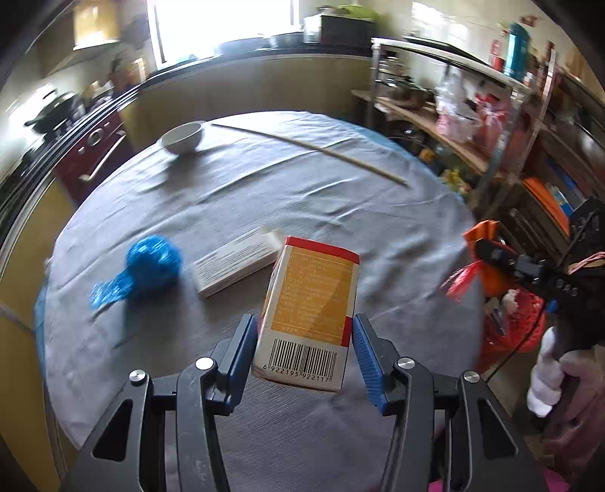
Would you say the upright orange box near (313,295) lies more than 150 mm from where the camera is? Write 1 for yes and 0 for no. 0
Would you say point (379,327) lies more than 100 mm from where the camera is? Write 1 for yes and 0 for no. 1
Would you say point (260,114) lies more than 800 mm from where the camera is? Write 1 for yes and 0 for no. 0
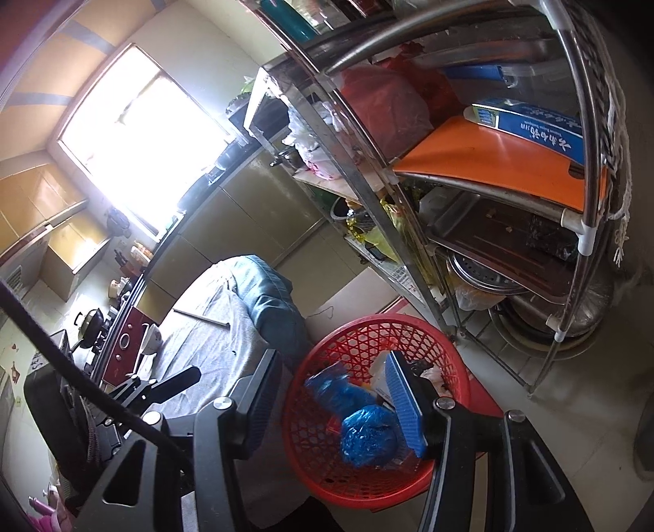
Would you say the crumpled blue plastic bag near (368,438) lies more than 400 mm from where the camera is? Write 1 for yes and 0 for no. 0
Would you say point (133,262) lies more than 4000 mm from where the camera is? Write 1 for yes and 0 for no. 0
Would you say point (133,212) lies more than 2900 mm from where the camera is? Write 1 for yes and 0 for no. 0
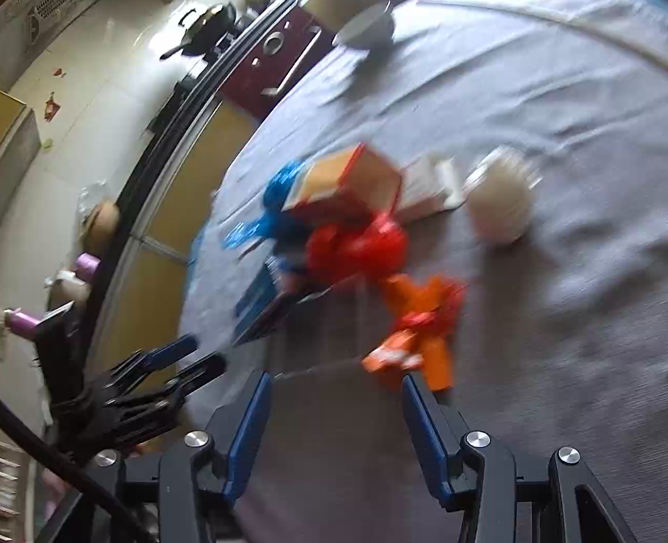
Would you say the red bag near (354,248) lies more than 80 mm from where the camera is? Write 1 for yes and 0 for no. 1
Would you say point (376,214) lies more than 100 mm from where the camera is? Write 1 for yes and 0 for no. 1
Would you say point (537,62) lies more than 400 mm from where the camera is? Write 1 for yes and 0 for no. 0
